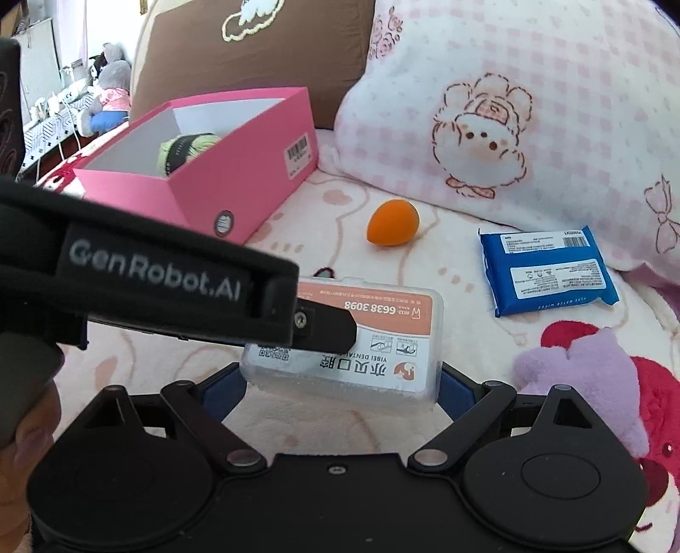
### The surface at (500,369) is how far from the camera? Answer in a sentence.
It's about 0.196 m away.

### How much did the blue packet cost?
I can't tell the packet's price from the photo.

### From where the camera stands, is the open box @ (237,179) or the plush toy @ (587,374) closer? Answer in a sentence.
The nearer one is the plush toy.

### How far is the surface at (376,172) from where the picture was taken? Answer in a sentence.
Its depth is about 0.327 m.

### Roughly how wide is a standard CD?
About 12 cm

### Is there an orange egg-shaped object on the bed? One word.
Yes

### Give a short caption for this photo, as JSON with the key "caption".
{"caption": "A black gripper holding a clear plastic case above a bed"}

